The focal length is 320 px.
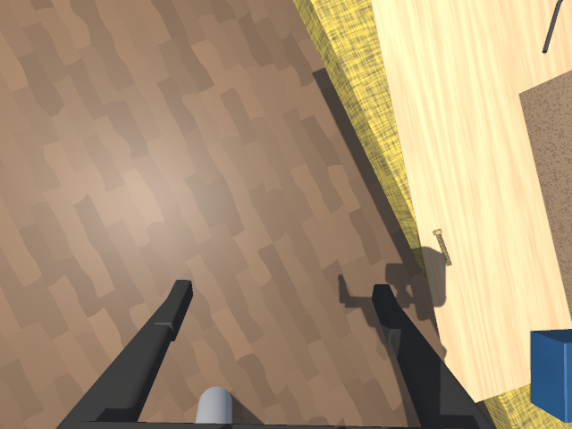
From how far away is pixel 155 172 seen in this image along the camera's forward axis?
88.8 centimetres

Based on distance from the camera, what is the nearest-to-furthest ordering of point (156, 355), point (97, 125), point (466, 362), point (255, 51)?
point (156, 355)
point (466, 362)
point (97, 125)
point (255, 51)

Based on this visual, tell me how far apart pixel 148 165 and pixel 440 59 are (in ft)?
2.638

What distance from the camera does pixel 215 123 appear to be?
0.920 meters

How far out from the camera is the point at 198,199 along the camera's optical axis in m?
0.906

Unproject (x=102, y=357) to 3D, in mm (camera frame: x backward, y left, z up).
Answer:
(-853, 483, -375)

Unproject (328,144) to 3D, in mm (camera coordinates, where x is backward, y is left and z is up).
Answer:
(-976, -128, 211)

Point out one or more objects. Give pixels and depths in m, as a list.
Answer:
- bolt [442,246]: 0.244 m
- block [551,372]: 0.241 m

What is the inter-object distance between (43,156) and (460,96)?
969 millimetres

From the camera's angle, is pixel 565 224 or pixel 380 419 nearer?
pixel 565 224

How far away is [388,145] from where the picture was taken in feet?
0.802

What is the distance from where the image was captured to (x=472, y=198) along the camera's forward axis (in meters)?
0.254

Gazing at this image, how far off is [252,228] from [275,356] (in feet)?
1.224

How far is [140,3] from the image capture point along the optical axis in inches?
35.22

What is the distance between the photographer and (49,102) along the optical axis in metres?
0.848

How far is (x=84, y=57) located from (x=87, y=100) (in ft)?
0.379

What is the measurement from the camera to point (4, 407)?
811mm

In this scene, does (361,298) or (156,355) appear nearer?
(156,355)
